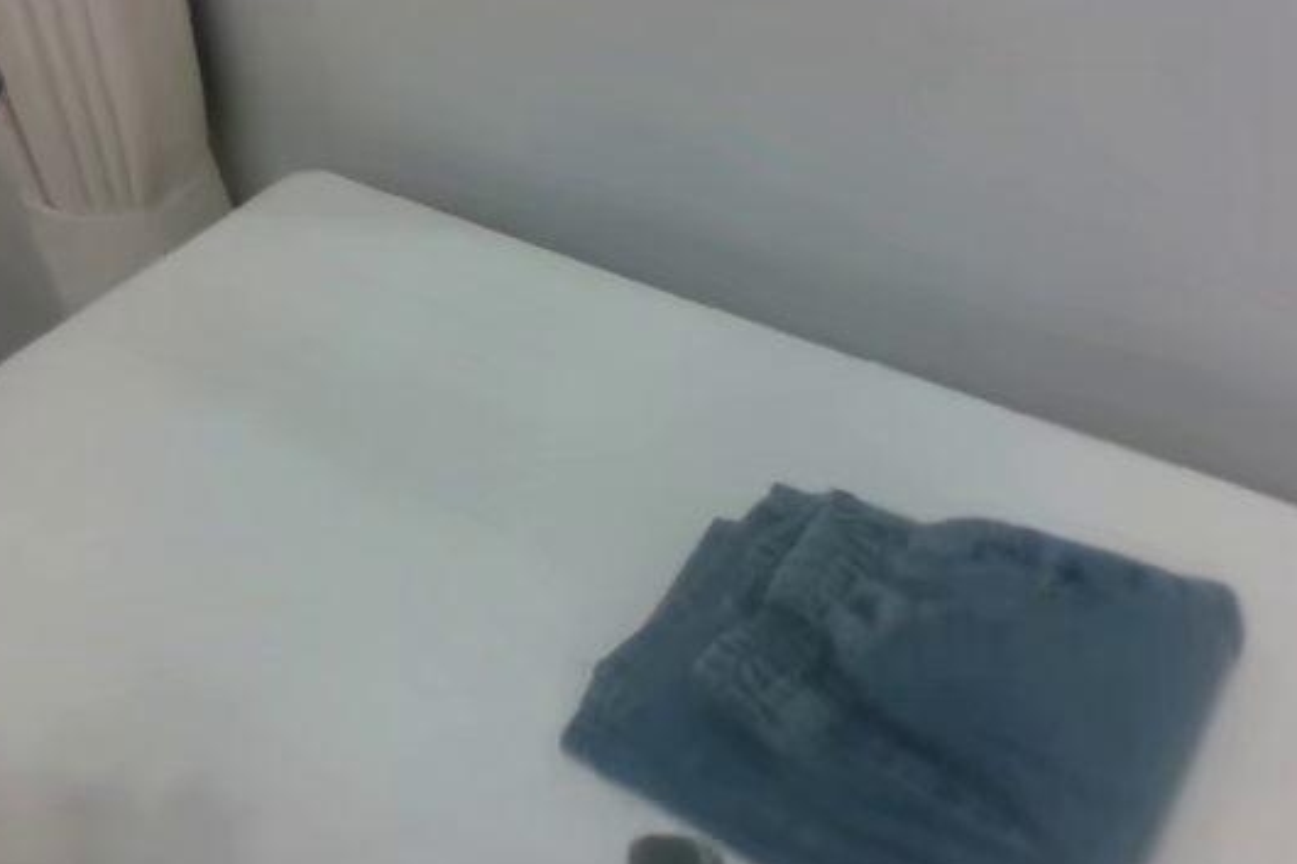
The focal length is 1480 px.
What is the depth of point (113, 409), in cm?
94.7
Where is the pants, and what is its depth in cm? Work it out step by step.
Location: (923, 713)
Edge pixels: (632, 634), (1176, 790)
Span in pixels = √((1176 - 632)² + (790 - 634)²) = 566 px
True span ≈ 26.5 cm
Distance from the camera = focal length × true span / span in pixels = 1480 × 26.5 / 566 = 69.3 cm
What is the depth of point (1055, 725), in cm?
66.8
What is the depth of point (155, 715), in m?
0.775
